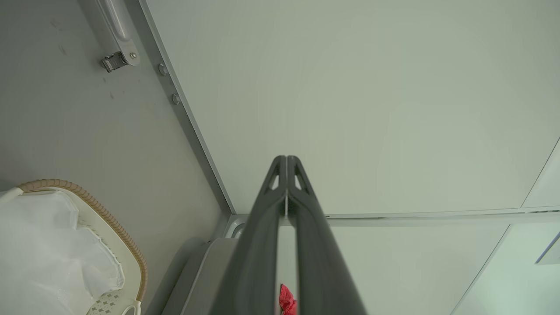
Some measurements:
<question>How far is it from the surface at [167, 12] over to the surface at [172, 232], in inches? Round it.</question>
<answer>26 inches</answer>
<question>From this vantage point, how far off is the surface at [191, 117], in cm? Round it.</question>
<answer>71 centimetres</answer>
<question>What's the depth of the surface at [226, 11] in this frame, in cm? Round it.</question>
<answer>53 centimetres</answer>
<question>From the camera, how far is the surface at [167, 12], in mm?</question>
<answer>548 millimetres</answer>
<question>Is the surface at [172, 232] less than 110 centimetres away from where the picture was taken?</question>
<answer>yes</answer>
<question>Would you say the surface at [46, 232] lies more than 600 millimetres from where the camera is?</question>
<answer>no</answer>
